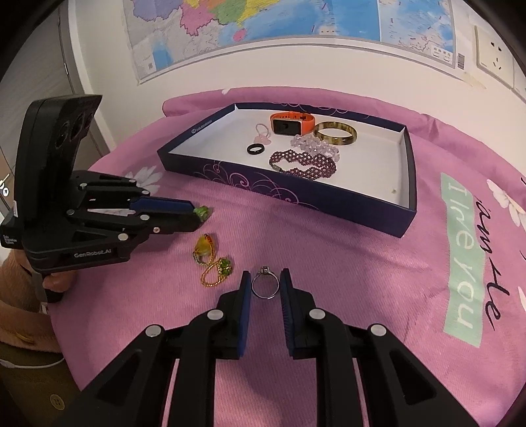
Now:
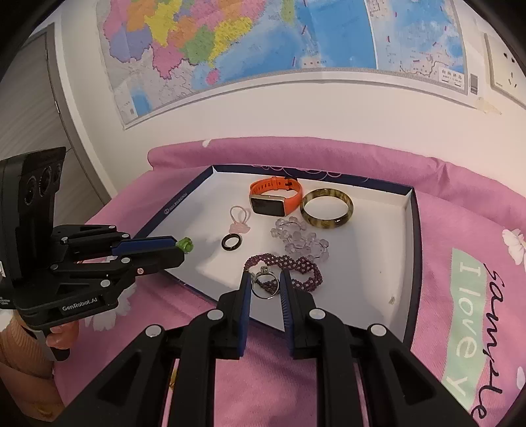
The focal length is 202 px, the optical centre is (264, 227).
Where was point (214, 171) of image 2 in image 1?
[236, 108]
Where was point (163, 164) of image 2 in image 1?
[178, 111]
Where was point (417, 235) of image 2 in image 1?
[409, 150]
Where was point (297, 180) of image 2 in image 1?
[310, 114]
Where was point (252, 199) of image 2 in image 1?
[274, 121]
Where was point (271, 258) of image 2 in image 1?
[292, 154]
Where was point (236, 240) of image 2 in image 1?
[259, 148]
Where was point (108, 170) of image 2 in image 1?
[113, 129]
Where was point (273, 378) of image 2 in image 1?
[301, 237]
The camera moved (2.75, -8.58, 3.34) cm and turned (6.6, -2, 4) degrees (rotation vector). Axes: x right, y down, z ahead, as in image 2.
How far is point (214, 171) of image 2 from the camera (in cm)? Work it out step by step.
Same point in image 1: (236, 108)
Lens distortion: too large to triangulate
Estimated depth ≈ 31.9 cm
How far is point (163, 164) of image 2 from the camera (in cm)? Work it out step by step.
Same point in image 1: (178, 111)
Lens distortion: too large to triangulate
Estimated depth ≈ 49.6 cm
